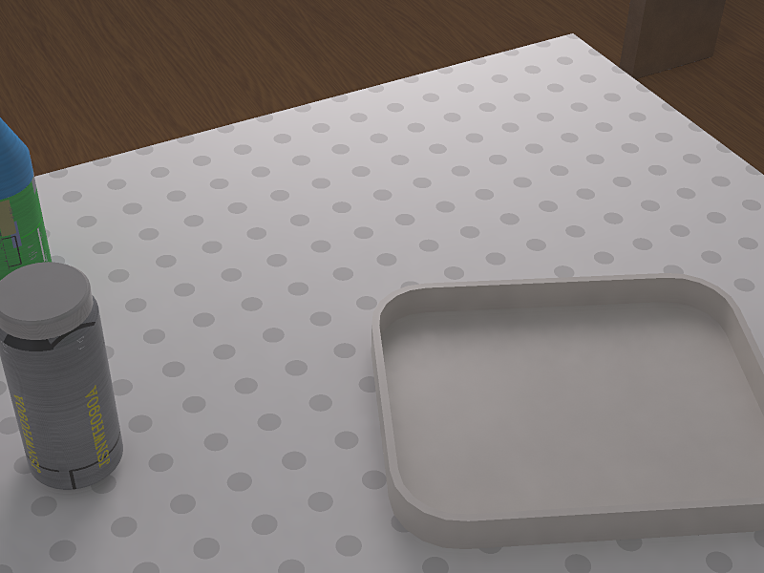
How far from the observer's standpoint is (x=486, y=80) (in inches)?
46.80

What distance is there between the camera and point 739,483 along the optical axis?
0.792 meters

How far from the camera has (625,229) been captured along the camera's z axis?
100.7 cm

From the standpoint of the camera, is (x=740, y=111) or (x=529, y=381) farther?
(x=740, y=111)

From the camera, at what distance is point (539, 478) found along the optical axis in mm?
792

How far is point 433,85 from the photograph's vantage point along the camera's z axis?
1179 mm

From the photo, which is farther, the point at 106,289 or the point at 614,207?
the point at 614,207

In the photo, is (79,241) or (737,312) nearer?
(737,312)

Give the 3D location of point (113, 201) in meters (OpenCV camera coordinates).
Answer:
(-0.231, -0.073, 1.021)

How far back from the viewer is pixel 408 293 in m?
0.899

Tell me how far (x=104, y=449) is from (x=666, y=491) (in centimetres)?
36.8

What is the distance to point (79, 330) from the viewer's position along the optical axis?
70.2 centimetres

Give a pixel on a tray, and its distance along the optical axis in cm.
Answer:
[569, 410], 84.0 cm

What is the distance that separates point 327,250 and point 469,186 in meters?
0.154

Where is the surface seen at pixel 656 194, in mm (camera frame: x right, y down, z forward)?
(242, -81, 1047)

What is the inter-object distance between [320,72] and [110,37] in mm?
473

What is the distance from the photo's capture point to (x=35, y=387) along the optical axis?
2.335 ft

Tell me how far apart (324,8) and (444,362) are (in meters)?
1.929
